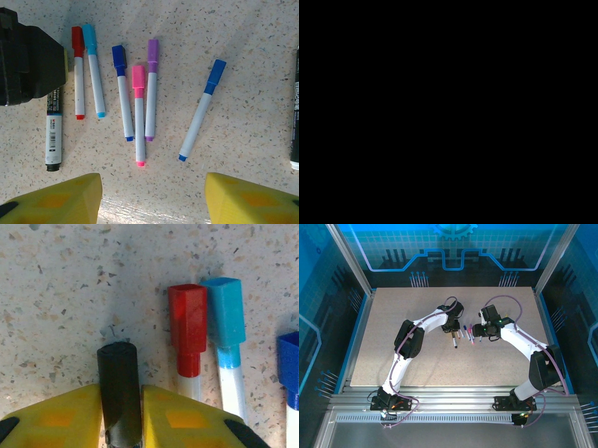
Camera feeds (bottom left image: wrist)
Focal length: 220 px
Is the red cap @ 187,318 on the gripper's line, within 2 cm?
nope
